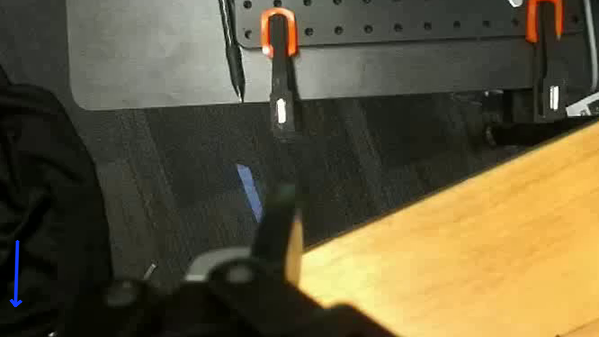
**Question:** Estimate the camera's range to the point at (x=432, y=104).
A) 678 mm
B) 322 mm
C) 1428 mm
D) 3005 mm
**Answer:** C

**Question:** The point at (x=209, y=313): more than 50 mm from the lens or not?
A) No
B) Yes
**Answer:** B

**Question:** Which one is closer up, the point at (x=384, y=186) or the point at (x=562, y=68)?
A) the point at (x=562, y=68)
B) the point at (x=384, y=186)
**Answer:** A

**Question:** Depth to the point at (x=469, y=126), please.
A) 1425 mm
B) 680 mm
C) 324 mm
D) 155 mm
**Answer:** A

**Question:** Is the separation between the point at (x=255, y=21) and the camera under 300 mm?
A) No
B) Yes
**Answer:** A

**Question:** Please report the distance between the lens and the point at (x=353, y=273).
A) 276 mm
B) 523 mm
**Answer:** B

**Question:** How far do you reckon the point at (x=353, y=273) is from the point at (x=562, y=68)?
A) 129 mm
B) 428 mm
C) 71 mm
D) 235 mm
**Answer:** D

